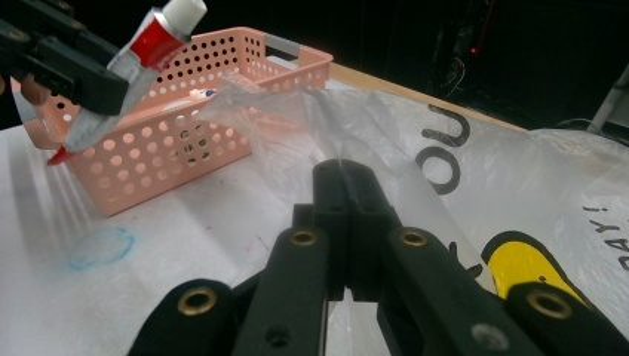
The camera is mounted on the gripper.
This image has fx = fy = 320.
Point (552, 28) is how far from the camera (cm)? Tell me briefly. The distance between the lens and point (552, 28) is 133.8 cm.
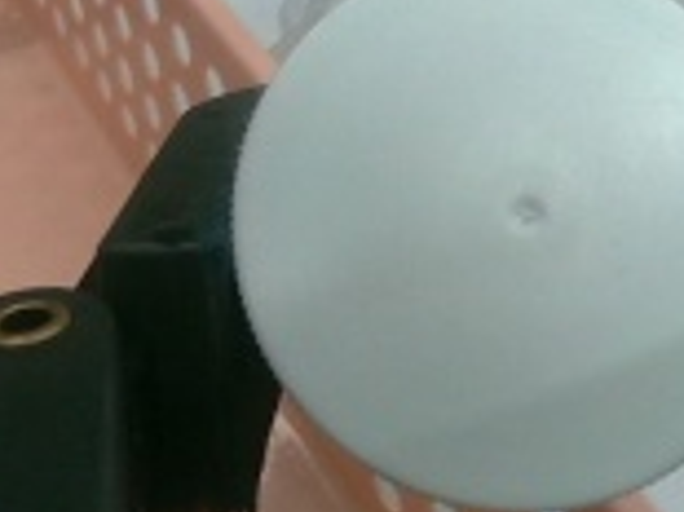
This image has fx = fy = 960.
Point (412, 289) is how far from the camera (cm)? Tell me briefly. The distance between the lens and point (412, 289) is 6.9 cm.
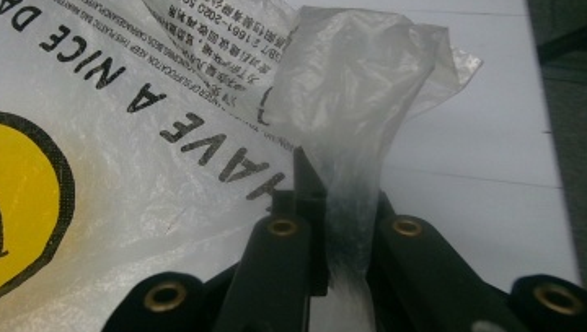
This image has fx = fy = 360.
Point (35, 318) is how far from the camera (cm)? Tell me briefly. The distance between the lens and point (35, 318) is 12.4 cm.
